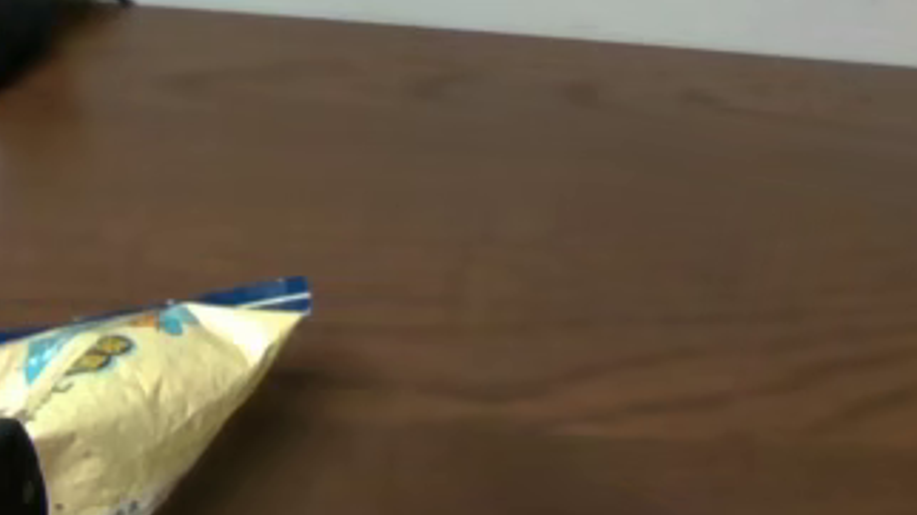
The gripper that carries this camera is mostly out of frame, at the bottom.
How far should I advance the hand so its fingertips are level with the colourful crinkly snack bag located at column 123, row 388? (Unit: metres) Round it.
Still 0.11 m.
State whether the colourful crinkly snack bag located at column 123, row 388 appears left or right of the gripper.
Left, that's it.
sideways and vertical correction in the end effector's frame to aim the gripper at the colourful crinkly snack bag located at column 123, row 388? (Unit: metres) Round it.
Shift 0.09 m left and 0.07 m down.
